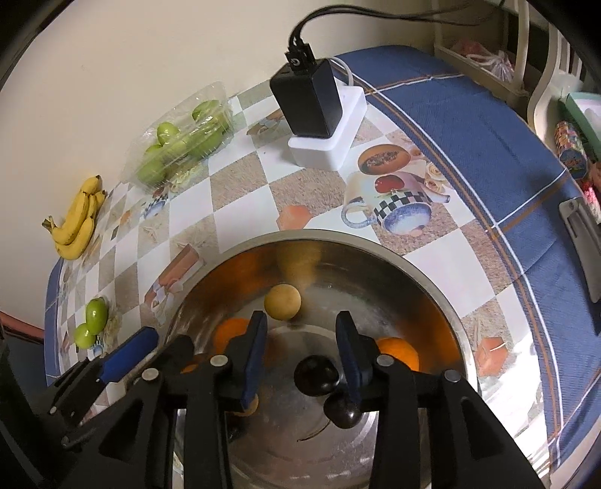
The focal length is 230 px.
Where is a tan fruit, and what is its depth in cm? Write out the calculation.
Pixel: (283, 301)
Endpoints: (269, 290), (296, 314)
Span in the image = √((296 − 269)² + (314 − 290)²) = 36 px
Real span ≈ 2.5 cm
Distance from the camera = focal length × real span / span in the image = 230 × 2.5 / 36 = 16.0 cm
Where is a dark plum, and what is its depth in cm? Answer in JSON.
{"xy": [316, 375], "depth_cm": 12.6}
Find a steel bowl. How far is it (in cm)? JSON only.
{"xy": [375, 298], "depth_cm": 14.7}
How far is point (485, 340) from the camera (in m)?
0.115
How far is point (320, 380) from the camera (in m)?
0.125
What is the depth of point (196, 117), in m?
0.278
